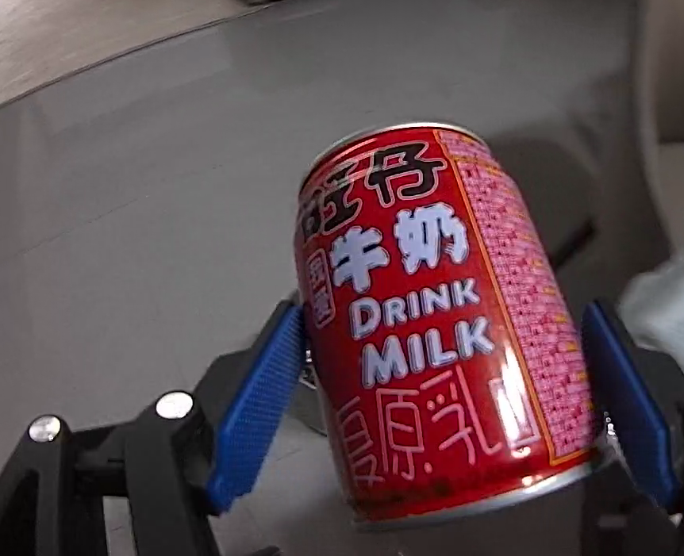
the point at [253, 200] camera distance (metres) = 1.2
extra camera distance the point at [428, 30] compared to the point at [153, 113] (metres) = 0.2
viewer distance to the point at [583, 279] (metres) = 1.1
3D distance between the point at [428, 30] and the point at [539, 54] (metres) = 0.4
